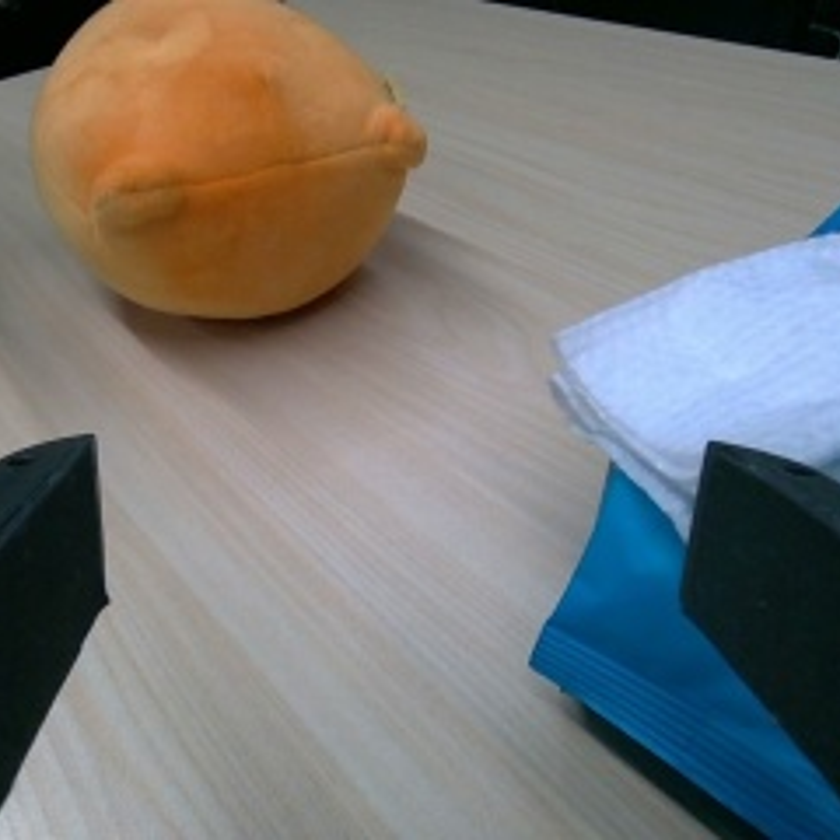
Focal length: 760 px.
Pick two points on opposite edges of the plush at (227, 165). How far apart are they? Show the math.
Real size ≈ 11.9 cm
Edge pixels: (67, 44), (358, 263)
Apparent size = √((358 - 67)² + (263 - 44)²) = 364 px
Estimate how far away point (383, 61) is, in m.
0.537
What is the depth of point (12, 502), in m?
0.079
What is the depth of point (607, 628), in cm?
14.0
